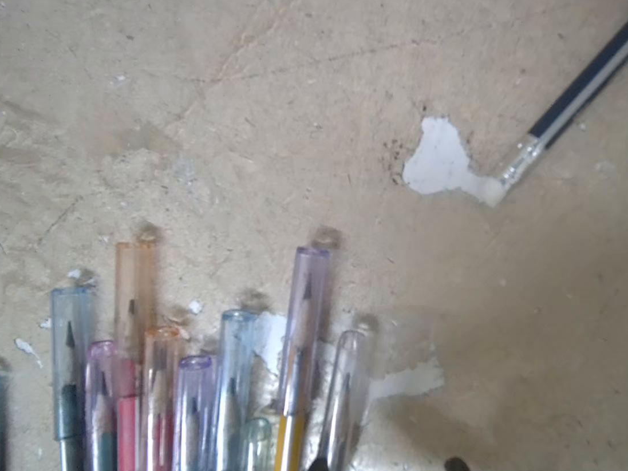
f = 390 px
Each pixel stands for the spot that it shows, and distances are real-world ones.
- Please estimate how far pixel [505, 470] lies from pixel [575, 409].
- 0.026 meters.
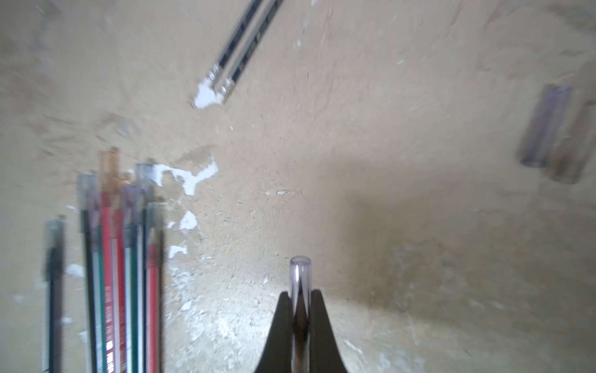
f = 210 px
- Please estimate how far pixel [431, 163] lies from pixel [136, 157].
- 0.233 meters.
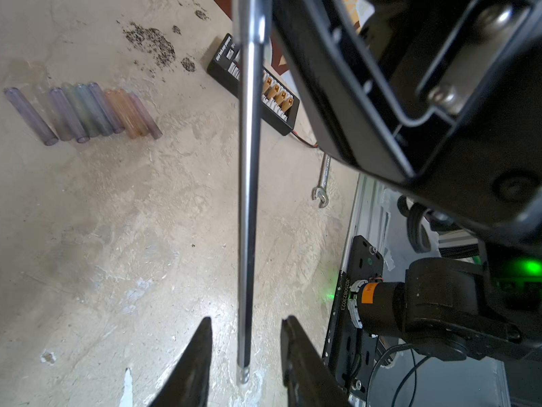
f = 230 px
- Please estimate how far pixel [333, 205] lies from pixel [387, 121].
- 0.327 meters.
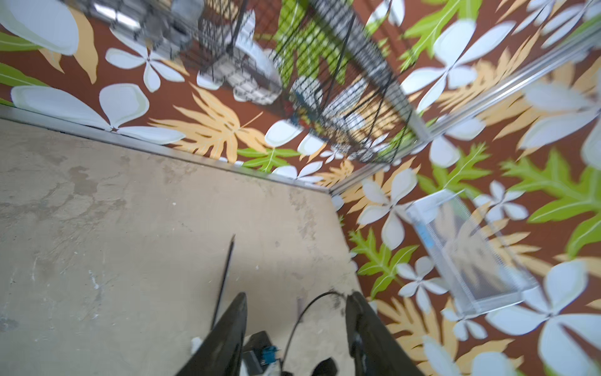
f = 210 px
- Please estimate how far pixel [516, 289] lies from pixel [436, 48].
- 0.562 meters.
